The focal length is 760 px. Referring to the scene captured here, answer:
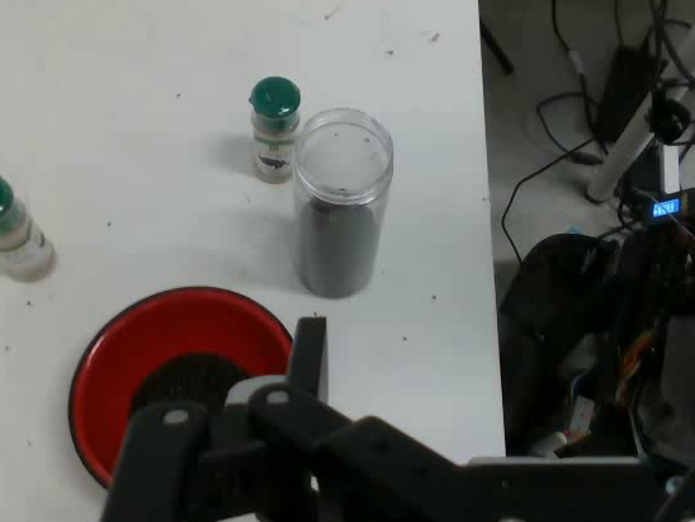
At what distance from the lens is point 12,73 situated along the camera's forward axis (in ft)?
2.280

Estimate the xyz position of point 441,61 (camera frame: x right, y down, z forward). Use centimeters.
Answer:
(8.9, -18.9, 72.3)

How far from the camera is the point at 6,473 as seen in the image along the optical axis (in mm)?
561

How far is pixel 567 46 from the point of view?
4.656 ft

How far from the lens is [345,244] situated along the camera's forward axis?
21.05 inches

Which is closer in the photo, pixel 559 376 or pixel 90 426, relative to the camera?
pixel 90 426

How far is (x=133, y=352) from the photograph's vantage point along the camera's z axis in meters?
0.564

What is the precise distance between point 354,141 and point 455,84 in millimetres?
267

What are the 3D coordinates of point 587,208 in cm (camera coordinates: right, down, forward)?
(40.7, -8.8, 129.0)

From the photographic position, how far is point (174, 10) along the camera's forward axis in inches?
28.81

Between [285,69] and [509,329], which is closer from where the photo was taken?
[285,69]

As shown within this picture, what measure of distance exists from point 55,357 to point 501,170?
896 millimetres

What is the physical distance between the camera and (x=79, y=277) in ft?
2.040

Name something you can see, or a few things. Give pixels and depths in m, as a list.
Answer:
- small blue display [670, 206]: 0.933 m

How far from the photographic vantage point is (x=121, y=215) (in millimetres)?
645

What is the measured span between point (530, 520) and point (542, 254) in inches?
40.66

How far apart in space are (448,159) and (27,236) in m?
0.348

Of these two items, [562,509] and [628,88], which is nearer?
[562,509]
